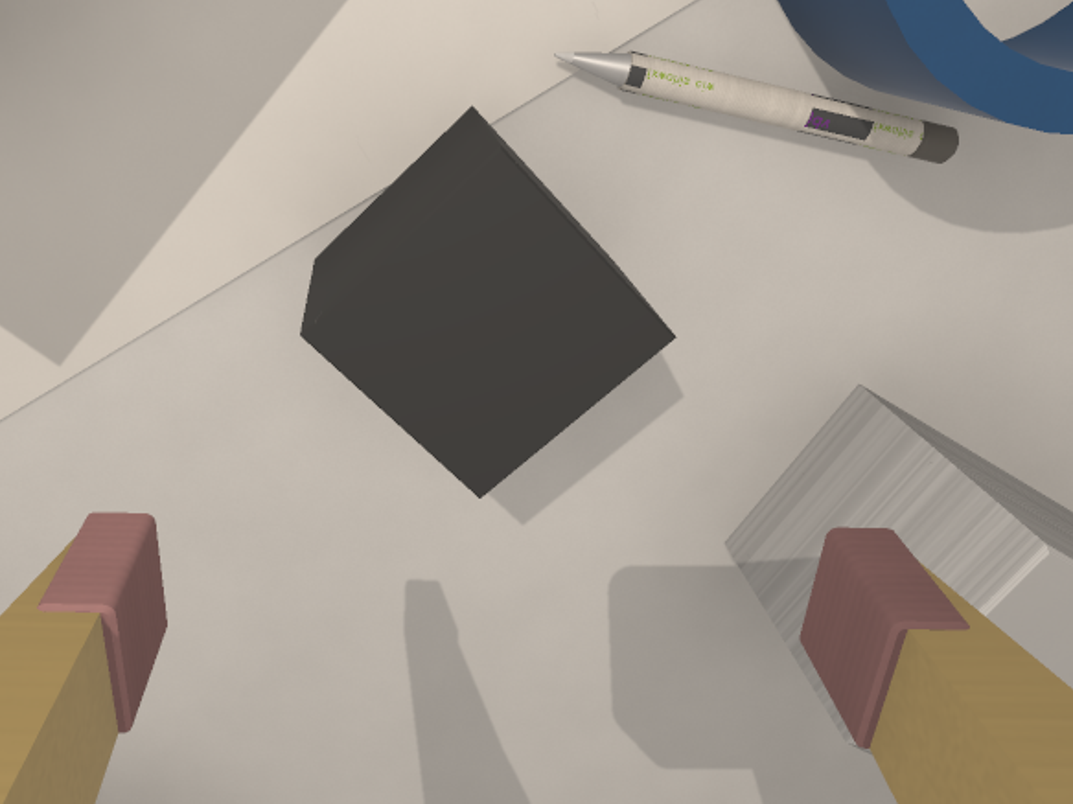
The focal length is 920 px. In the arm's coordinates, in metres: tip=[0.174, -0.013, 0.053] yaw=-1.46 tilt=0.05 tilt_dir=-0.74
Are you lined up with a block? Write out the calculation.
Block: pixel (477, 308)
Going straight down, the gripper lands at: (440, 332)
Gap right in the image ≈ 0.007 m
Gap up in the image ≈ 0.005 m
Image right, in the arm's axes = (cos(yaw), sin(yaw)) = (cos(-1.46), sin(-1.46)) = (0.111, -0.994)
Image up, in the arm's axes = (-sin(yaw), cos(yaw)) = (0.994, 0.111)
Move = gap right × image right + gap up × image up = 0.007 × (0.111, -0.994) + 0.005 × (0.994, 0.111) = (0.006, -0.006) m
Target = tip + move = (0.174, -0.013) + (0.006, -0.006) = (0.180, -0.019) m
Distance to move = √(0.006² + (-0.006)²) = 0.008 m
Lined up (within 0.02 m)? 0.008 < 0.02, so yes
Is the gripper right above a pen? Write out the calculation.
Pen: pixel (770, 103)
Going straight down, the gripper lands at: (440, 332)
Gap right in the image ≈ 0.074 m
Gap up in the image ≈ 0.038 m
Image right, in the arm's axes = (cos(yaw), sin(yaw)) = (cos(-1.46), sin(-1.46)) = (0.111, -0.994)
Image up, in the arm's axes = (-sin(yaw), cos(yaw)) = (0.994, 0.111)
Move = gap right × image right + gap up × image up = 0.074 × (0.111, -0.994) + 0.038 × (0.994, 0.111) = (0.046, -0.069) m
Target = tip + move = (0.174, -0.013) + (0.046, -0.069) = (0.220, -0.082) m
Distance to move = √(0.046² + (-0.069)²) = 0.083 m
Lined up (within 0.02 m)? 0.083 ≥ 0.02, so no
